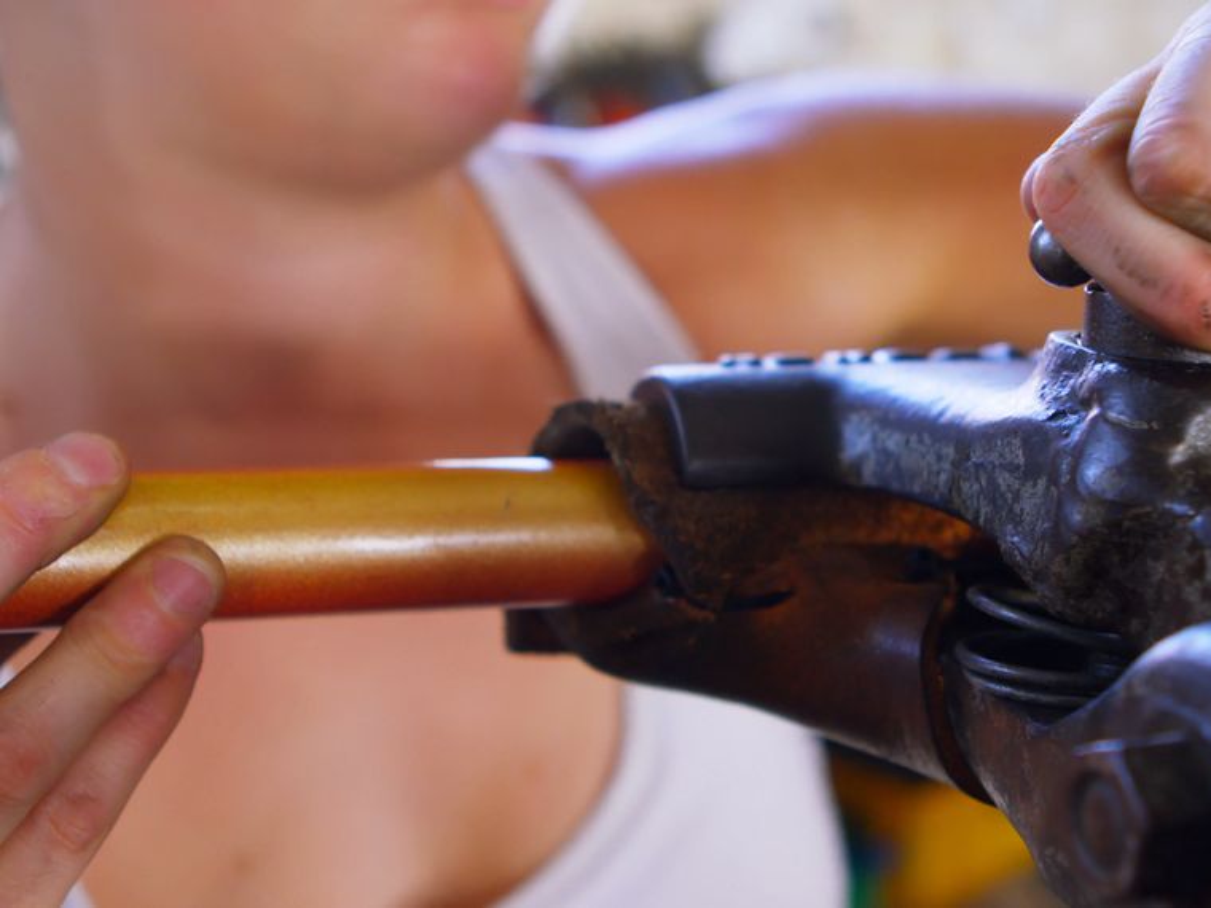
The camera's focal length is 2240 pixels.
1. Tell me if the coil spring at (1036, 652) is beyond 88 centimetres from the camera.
no
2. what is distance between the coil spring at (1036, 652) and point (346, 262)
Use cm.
42.2 centimetres
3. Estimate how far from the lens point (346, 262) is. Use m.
0.757 metres
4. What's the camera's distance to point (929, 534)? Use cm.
45.1 centimetres
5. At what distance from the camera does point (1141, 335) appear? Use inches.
15.5 inches
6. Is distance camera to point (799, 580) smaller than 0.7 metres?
yes
